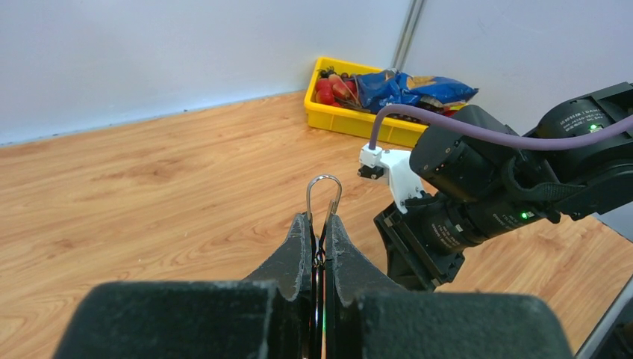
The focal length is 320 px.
I'd like the distance from the camera to the spot at (544, 34). Reply in plain English. Roughly 66.4 centimetres from the viewpoint.
I'd like the distance from the camera to the spot at (522, 244). Reply in plain English. Roughly 54.3 centimetres from the viewpoint.
I'd like the distance from the camera to the spot at (31, 105). Reply in plain English. Roughly 53.2 centimetres from the viewpoint.
I'd like the distance from the camera to the spot at (424, 226). Reply in plain English. Roughly 32.2 centimetres from the viewpoint.
I'd like the distance from the camera to the spot at (608, 146). Reply in plain English. Roughly 20.5 centimetres from the viewpoint.
I'd like the distance from the camera to the spot at (415, 277). Reply in plain English. Roughly 34.7 centimetres from the viewpoint.
